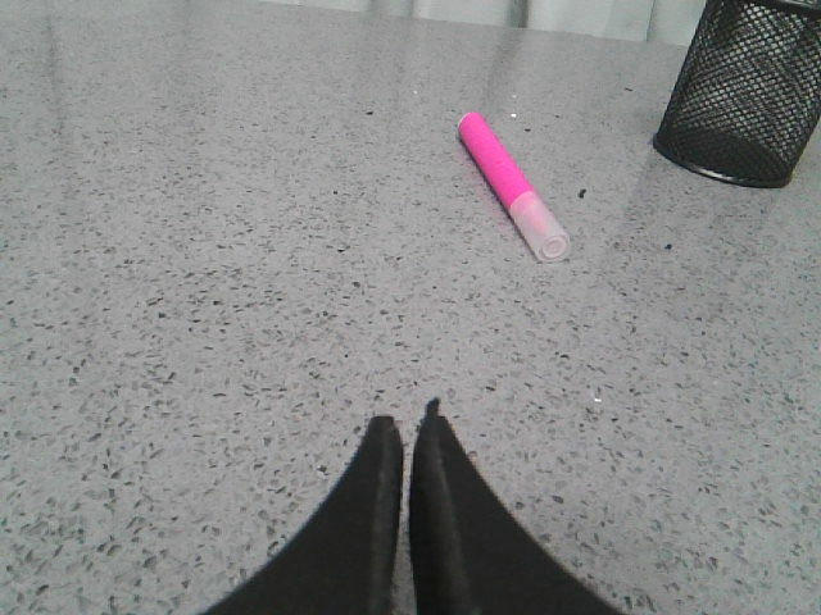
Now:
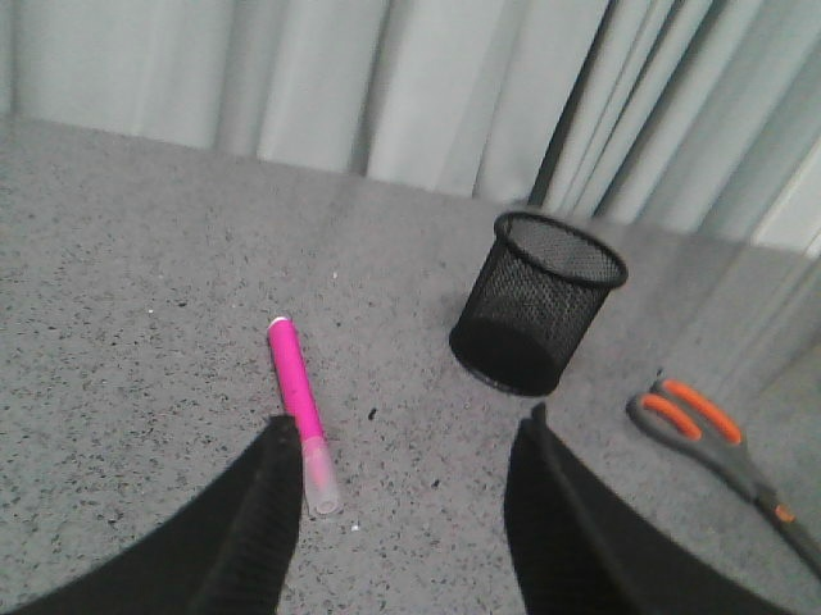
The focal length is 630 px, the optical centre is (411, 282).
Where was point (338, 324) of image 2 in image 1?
[527, 130]
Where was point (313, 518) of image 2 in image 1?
[539, 261]
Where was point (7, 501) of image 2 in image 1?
[241, 233]
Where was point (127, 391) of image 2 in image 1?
[333, 167]
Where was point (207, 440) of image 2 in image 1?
[417, 203]
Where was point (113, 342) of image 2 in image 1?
[312, 136]
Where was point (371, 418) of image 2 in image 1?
[581, 196]
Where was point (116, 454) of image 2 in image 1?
[333, 208]
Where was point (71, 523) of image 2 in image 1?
[303, 250]
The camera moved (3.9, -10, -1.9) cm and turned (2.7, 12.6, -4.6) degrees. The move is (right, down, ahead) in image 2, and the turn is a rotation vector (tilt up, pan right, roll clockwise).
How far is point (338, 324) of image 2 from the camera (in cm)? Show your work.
Same point in image 1: (527, 130)
Lens distortion: small
Without the rotation = (527, 130) rotated by (-2.7, -12.6, 4.6) degrees = (397, 168)
Disparity in y = 168 - 324 = -156 px
Pixels from centre = 168 - 282 = -114 px
Depth = (focal length * move down - pixels from centre * move ahead) / disparity = (630 * (-10) - (-114) * (-1.9)) / (-156) = (-6300 - 216.6) / (-156) = -6516.6 / (-156) = 41.8 cm
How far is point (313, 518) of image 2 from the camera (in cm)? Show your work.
Same point in image 1: (539, 261)
Lens distortion: small
Without the rotation = (539, 261) rotated by (-2.7, -12.6, 4.6) degrees = (399, 296)
Disparity in y = 296 - 518 = -222 px
Pixels from centre = 296 - 282 = 14 px
Depth = (focal length * move down - pixels from centre * move ahead) / disparity = (630 * (-10) - 14 * (-1.9)) / (-222) = (-6300 - (-26.6)) / (-222) = -6273.4 / (-222) = 28.3 cm
